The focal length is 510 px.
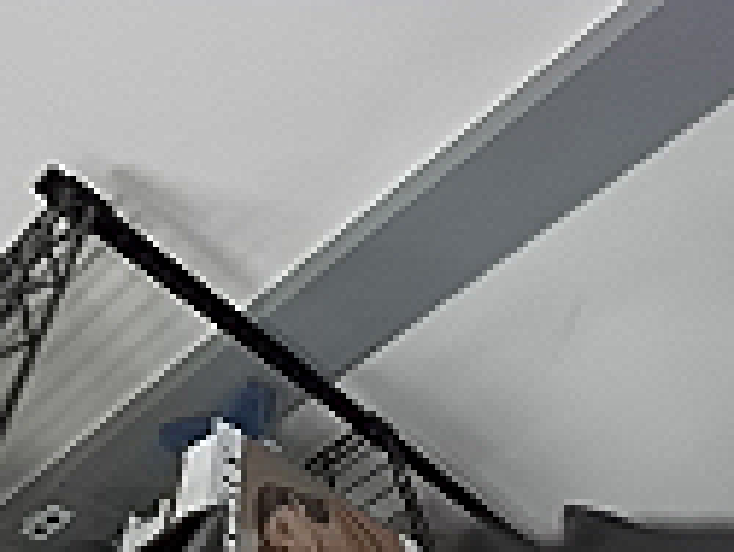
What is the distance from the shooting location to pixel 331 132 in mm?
434

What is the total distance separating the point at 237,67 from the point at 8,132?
0.646ft

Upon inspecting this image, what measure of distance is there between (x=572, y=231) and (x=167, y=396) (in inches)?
17.68

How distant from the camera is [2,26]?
0.35 meters

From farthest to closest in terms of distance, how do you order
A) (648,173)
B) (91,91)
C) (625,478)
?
(625,478)
(648,173)
(91,91)

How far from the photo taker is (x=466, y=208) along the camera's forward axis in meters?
0.48

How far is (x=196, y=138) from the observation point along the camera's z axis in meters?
0.42

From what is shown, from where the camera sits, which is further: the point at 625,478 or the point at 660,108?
the point at 625,478

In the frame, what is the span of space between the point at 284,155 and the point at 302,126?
1.16 inches

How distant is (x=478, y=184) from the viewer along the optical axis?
46.5cm

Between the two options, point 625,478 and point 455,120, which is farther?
point 625,478

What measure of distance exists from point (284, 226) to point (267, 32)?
164mm

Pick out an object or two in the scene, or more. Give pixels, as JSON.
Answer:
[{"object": "shelf post", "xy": [231, 331]}]

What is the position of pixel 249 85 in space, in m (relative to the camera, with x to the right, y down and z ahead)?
(-0.094, -0.153, 0.404)

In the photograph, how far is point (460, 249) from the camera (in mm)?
499

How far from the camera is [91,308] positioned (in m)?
0.47

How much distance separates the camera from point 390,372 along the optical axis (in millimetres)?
575

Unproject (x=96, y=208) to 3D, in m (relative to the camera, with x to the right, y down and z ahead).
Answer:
(-0.209, -0.052, 0.378)
